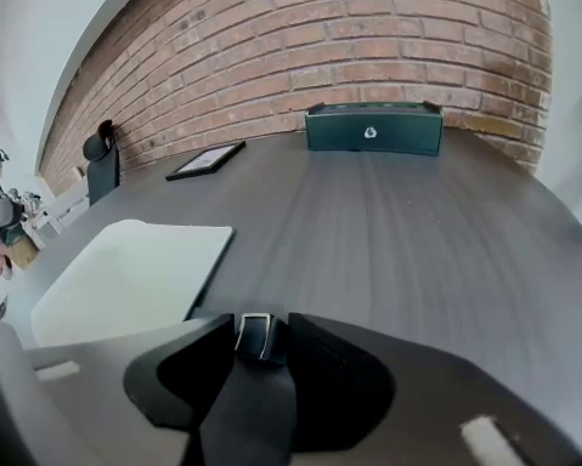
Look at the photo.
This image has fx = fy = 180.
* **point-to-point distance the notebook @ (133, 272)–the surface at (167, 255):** 4.6 cm
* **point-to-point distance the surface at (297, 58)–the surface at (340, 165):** 37.1 cm
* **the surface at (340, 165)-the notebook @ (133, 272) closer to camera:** The notebook @ (133, 272)
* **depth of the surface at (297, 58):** 37.8 cm
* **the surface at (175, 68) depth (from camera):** 41.6 cm
